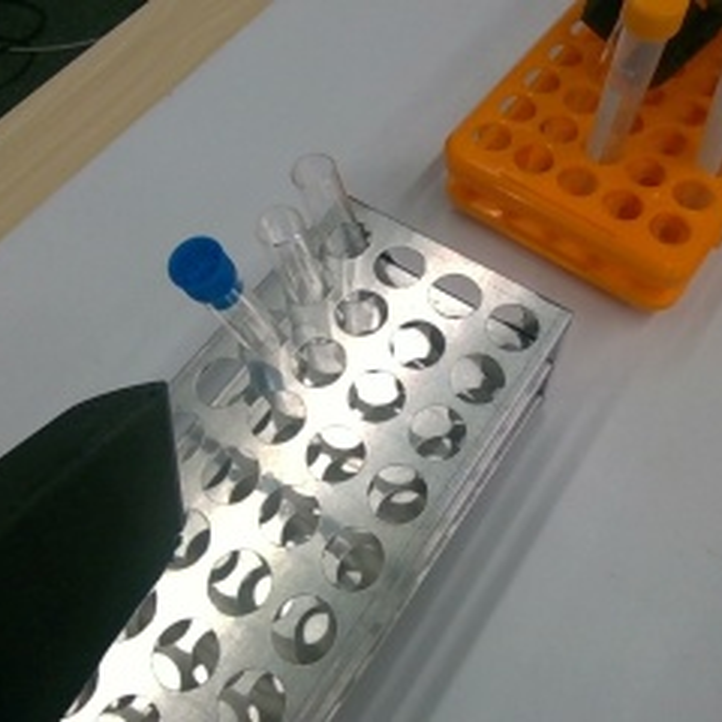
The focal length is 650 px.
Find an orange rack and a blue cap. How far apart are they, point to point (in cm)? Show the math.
Orange rack: at (624, 218), depth ≈ 29.3 cm
Blue cap: at (203, 269), depth ≈ 17.9 cm
Gap in the image plane ≈ 15.5 cm
Depth gap = 29.3 − 17.9 = 11.4 cm
Distance = √(gap in the image plane² + depth gap²) = √(15.5² + 11.4²) = 19.2 cm
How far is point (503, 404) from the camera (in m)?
0.212
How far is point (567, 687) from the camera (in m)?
0.241
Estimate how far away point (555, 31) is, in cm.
32.8
